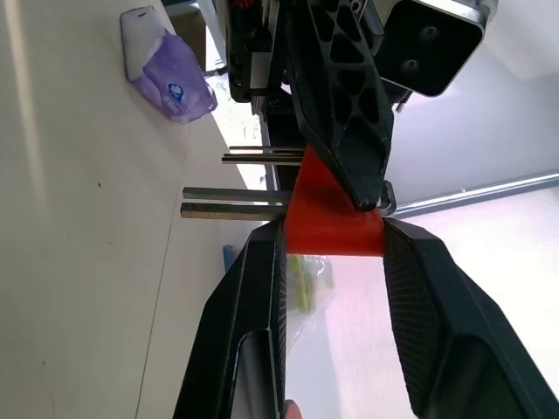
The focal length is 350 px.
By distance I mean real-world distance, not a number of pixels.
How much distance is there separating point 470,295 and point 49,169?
29.4 centimetres

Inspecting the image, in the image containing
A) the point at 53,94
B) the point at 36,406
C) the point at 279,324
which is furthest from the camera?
the point at 53,94

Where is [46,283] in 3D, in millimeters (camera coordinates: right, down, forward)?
(-156, 50, 230)

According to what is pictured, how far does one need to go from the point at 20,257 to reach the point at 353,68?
23.4 centimetres

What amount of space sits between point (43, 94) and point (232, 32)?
238 millimetres

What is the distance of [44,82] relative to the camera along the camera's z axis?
28.9 cm

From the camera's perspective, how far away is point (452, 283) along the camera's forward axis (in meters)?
0.067

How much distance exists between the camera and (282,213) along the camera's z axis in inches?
4.00

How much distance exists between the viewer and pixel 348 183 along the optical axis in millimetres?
89

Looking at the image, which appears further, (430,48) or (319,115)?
(430,48)

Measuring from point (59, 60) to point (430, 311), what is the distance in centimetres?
37.8

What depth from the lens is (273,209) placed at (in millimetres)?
102

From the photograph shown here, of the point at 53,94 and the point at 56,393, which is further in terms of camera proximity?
the point at 53,94

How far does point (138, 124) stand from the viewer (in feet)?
1.437

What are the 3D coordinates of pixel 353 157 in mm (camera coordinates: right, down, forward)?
(21, -14, 93)

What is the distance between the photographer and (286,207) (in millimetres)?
102

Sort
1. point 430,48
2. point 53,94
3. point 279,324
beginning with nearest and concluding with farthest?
point 279,324 < point 430,48 < point 53,94

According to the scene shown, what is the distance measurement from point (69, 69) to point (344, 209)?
0.347 meters

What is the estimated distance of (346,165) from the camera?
0.092m

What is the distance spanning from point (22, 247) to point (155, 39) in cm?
29.9

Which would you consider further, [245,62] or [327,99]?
[245,62]

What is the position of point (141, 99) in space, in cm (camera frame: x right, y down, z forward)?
(-18.4, -15.1, 46.7)

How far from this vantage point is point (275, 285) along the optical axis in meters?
0.070
